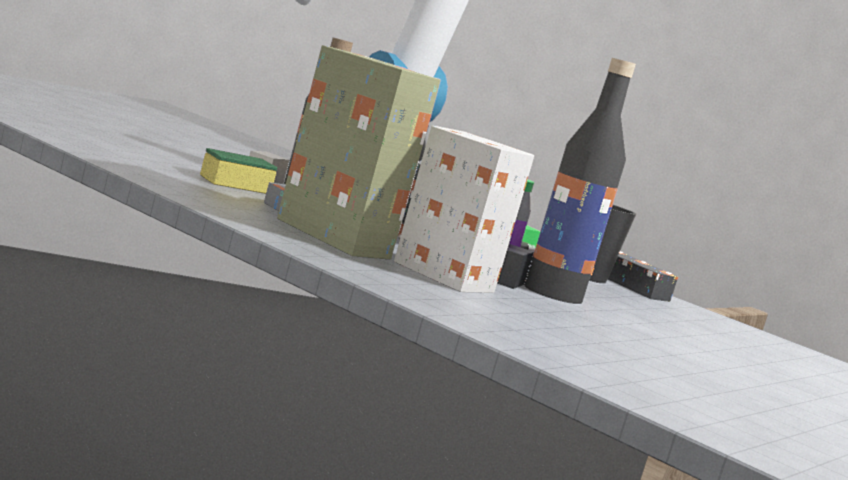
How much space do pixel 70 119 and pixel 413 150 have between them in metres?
0.693

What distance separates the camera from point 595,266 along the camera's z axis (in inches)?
64.26

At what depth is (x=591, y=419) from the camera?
103.0 cm

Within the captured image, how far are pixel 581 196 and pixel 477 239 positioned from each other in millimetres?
173

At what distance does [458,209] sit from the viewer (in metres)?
1.319

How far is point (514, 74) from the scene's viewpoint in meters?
4.629

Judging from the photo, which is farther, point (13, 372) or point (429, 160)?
point (13, 372)

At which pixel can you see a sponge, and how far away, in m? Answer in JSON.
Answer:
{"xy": [237, 171], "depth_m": 1.574}

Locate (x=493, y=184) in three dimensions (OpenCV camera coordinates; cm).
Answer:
(7.7, -6.2, 129.3)

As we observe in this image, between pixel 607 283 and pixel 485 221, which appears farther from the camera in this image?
pixel 607 283

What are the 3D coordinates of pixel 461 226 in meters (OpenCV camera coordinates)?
(0.043, -0.015, 1.315)

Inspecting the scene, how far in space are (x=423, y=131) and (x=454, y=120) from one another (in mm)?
3243

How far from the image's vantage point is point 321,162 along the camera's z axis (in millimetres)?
1392

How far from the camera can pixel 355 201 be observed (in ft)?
4.409

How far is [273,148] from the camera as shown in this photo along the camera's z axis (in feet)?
7.004

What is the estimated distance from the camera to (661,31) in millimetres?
4839

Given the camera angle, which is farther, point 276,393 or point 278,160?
point 276,393

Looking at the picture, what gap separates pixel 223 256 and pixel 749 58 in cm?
242.9
